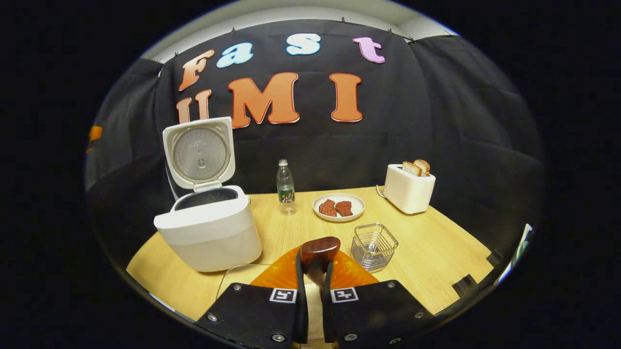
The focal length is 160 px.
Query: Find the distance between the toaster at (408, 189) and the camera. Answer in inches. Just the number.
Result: 18
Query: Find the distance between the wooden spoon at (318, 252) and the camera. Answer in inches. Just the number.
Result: 4
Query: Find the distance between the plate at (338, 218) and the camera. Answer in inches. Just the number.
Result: 19
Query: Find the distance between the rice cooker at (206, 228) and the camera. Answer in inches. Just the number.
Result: 8
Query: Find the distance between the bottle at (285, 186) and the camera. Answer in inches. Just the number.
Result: 21
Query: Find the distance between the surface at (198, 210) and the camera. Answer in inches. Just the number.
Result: 9
